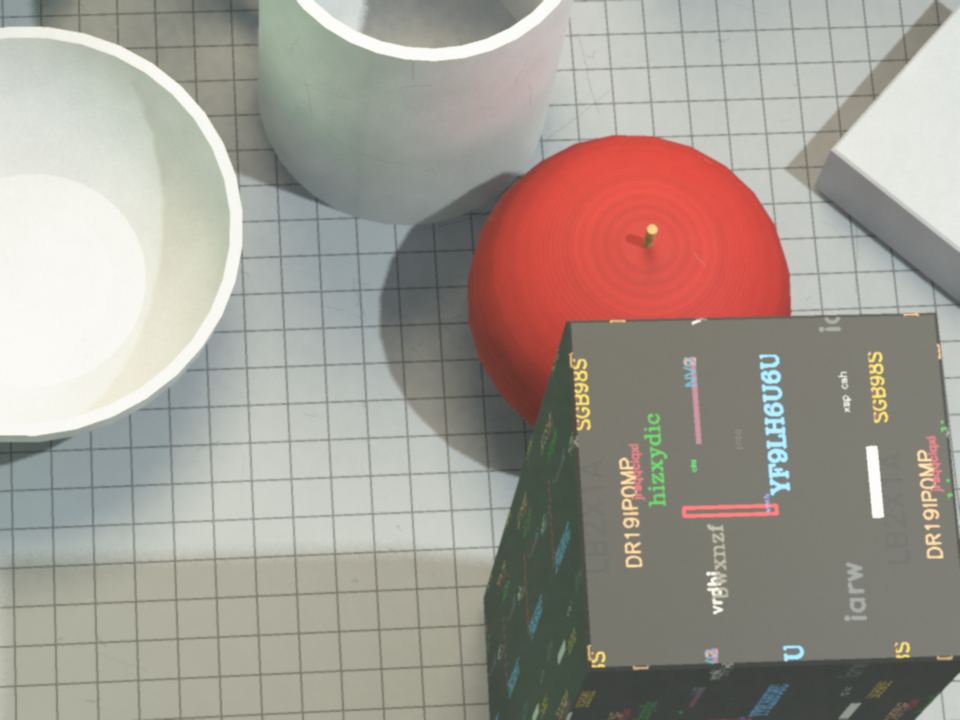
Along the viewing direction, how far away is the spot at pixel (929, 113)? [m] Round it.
Around 0.85 m.
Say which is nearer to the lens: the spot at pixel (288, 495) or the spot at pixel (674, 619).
Pretty sure it's the spot at pixel (674, 619).
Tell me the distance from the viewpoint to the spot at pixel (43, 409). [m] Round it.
About 0.82 m.
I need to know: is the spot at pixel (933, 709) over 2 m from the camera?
no
